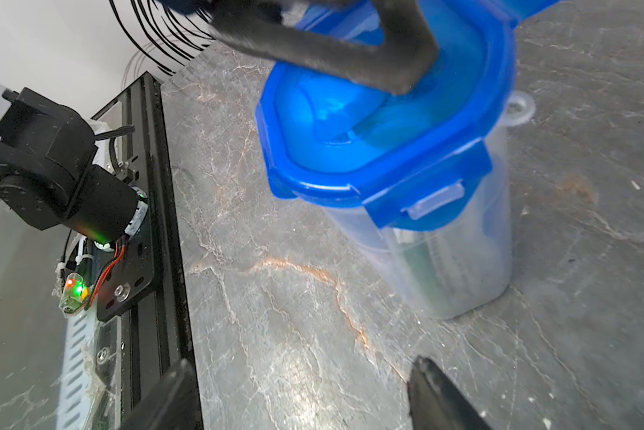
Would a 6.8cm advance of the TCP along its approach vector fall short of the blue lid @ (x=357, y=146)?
No
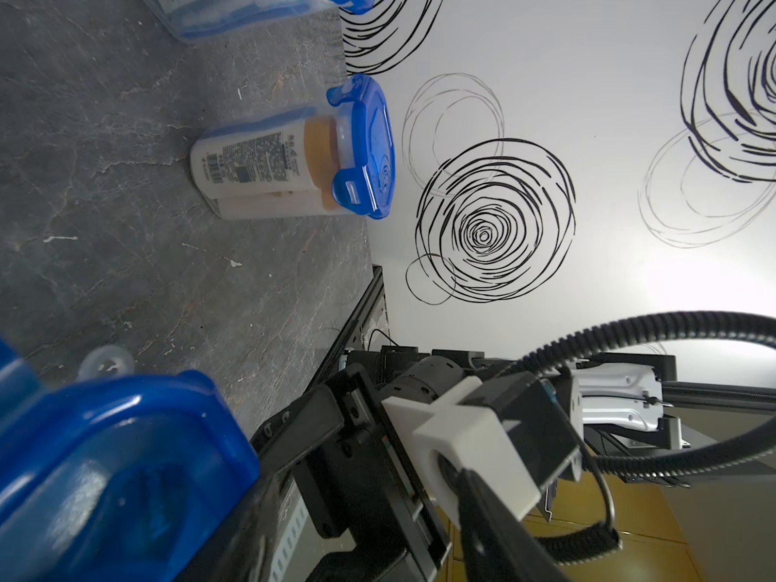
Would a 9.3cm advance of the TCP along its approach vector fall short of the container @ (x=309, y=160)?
Yes
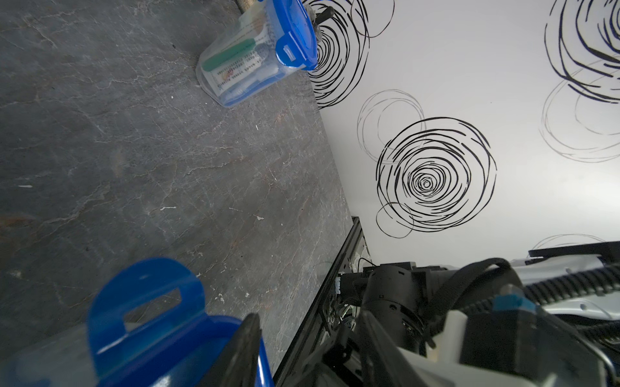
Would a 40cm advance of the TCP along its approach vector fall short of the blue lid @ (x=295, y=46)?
No
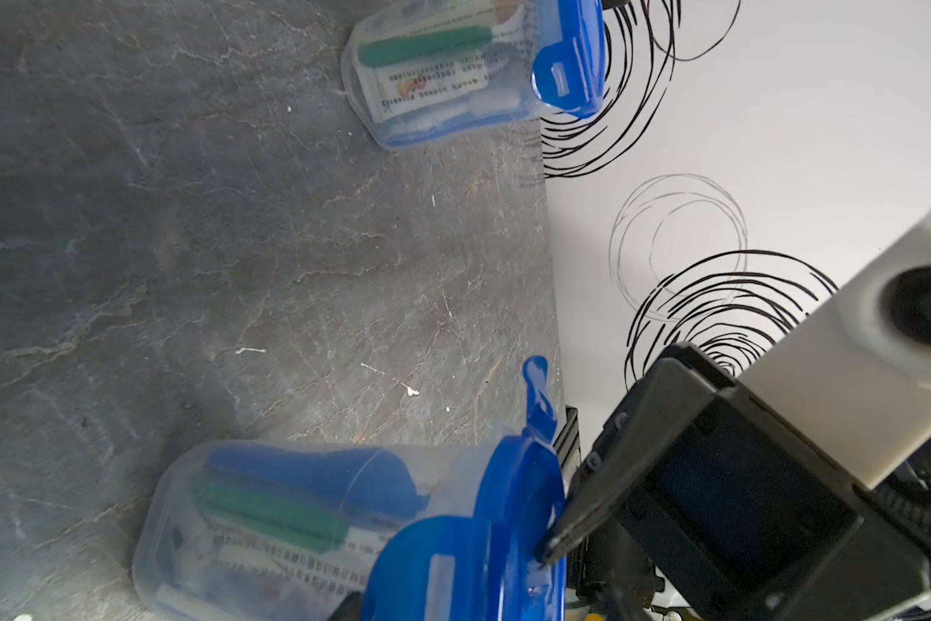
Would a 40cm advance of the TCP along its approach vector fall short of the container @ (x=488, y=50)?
No
